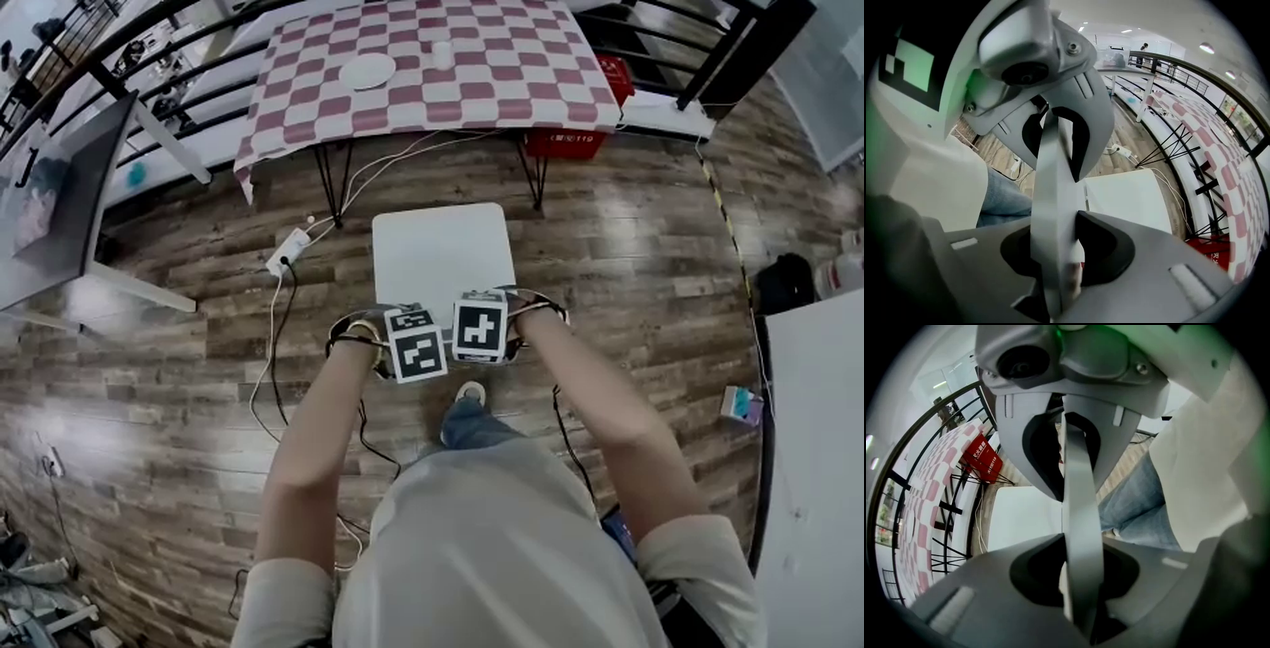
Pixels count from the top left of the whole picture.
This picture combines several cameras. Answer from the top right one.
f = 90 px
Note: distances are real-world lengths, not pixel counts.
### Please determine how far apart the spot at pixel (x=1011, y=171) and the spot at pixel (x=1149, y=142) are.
Approximately 182 cm.

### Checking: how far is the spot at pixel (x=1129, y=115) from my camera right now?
Approximately 133 cm.

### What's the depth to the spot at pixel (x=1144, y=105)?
Approximately 97 cm.

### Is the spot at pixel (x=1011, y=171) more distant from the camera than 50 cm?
Yes.

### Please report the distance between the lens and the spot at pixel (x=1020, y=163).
Approximately 118 cm.

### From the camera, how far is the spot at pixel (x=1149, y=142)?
Approximately 99 cm.

